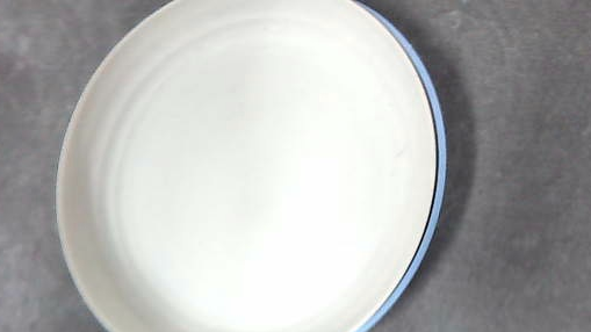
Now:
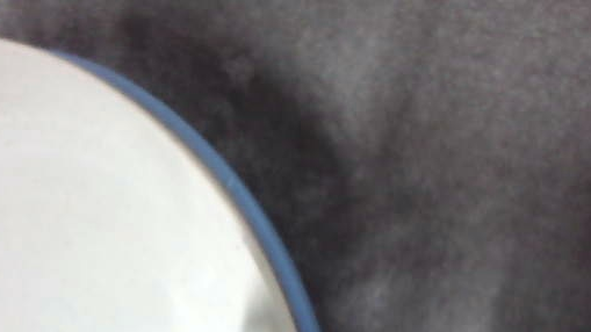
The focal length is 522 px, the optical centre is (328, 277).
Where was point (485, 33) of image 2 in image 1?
out of view
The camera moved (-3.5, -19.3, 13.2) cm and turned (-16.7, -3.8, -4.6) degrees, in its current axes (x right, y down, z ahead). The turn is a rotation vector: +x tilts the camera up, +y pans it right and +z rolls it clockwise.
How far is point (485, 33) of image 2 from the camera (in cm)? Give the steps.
Match in image 1: out of view, so can't triangulate
Depth by eye ≈ 11.6 cm
